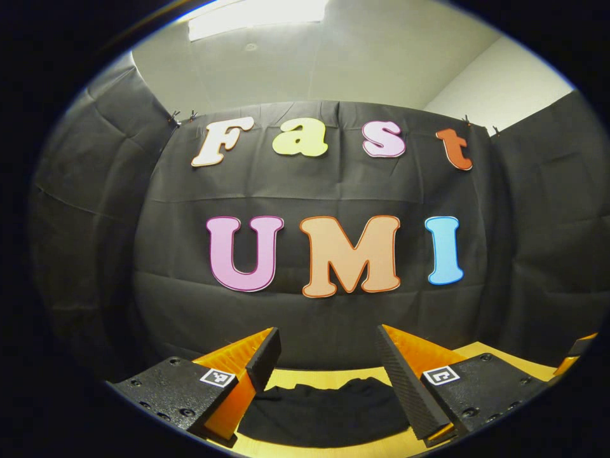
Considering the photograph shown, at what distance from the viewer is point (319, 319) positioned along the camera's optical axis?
0.59 m

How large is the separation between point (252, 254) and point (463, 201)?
33.52 inches

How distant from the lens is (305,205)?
68.1 cm

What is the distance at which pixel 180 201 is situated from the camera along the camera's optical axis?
740 millimetres

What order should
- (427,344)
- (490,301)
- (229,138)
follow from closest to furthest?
(427,344), (490,301), (229,138)

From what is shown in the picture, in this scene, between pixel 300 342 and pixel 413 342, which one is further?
pixel 300 342

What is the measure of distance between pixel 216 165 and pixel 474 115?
70.87 inches

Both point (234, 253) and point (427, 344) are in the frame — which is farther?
point (234, 253)

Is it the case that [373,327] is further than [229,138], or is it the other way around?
[229,138]

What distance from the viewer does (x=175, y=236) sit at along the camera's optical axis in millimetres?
703

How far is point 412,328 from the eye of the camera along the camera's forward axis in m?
0.55

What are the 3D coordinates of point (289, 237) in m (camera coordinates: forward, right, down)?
(0.661, -0.052, 0.032)

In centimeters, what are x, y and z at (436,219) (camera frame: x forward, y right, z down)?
(62.6, 47.8, -4.3)

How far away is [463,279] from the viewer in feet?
1.85

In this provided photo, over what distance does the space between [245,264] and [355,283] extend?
372 mm

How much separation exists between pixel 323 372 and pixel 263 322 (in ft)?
0.94

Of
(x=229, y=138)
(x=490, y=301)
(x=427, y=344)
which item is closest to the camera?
(x=427, y=344)

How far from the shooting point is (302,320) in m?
0.60

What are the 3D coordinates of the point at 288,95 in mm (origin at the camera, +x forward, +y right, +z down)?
(1762, -231, -1669)

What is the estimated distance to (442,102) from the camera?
127.8cm

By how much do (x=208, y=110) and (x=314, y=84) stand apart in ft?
4.49

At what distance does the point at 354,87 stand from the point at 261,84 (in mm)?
987

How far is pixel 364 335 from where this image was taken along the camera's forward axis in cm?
56.6
